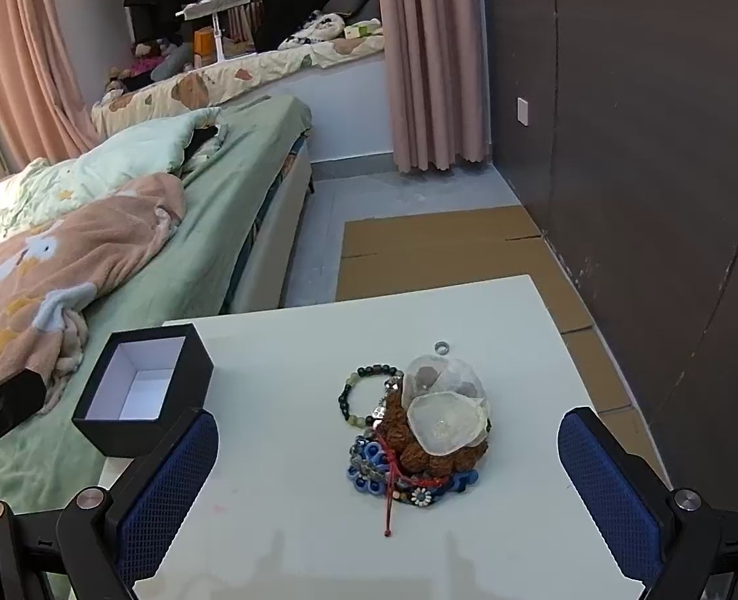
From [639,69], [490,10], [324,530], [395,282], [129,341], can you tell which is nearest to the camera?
[324,530]

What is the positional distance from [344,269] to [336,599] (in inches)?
43.59

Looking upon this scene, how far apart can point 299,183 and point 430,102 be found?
2.089 ft

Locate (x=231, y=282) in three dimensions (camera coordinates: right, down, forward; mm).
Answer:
(-267, -33, 763)

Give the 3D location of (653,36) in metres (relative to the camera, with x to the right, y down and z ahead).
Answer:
(0.493, -0.465, 0.470)

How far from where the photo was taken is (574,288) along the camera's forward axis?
104.0 cm

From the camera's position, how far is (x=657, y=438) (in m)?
0.641

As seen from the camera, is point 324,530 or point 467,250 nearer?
point 324,530

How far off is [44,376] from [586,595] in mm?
568

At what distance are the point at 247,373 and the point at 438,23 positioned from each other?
1485 mm

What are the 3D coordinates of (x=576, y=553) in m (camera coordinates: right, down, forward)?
(0.135, 0.168, 0.204)

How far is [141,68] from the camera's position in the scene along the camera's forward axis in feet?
6.259

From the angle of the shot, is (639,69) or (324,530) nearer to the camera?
(324,530)

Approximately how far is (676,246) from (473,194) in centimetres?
105.0

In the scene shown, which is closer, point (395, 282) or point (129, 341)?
point (129, 341)

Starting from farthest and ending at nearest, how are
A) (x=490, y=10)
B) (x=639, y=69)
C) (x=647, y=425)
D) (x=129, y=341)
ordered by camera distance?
(x=490, y=10) > (x=647, y=425) > (x=639, y=69) > (x=129, y=341)

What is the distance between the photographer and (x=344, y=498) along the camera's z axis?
0.273 meters

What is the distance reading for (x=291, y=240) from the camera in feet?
4.011

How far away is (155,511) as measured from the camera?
0.070 meters

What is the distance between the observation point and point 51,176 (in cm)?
94.7

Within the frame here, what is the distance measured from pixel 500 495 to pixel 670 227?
0.607 metres

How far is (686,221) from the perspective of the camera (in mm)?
522

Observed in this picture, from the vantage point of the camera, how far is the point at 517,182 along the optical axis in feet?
4.720
